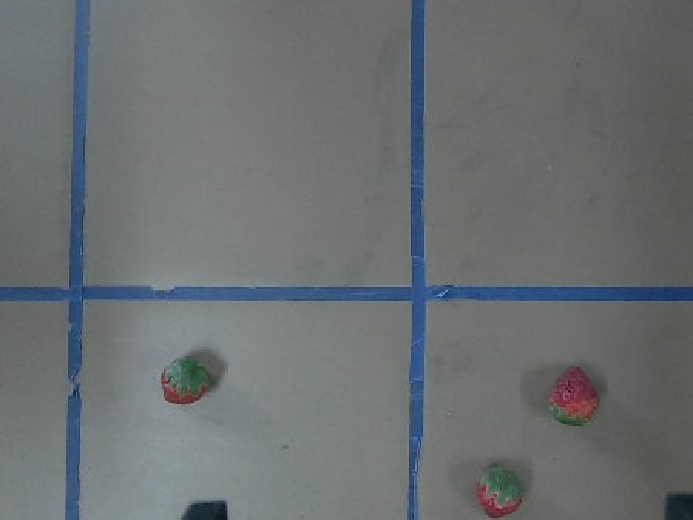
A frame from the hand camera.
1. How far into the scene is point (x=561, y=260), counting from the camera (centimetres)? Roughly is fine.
About 50cm from the camera.
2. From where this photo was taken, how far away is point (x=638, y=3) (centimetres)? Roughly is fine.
About 50cm.
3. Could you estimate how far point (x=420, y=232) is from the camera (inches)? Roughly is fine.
The depth is 20in.
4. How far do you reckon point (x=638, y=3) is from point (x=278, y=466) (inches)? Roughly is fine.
Somewhere around 16in.
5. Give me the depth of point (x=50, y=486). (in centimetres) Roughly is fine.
It's roughly 52cm from the lens.
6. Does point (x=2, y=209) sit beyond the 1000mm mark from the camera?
No
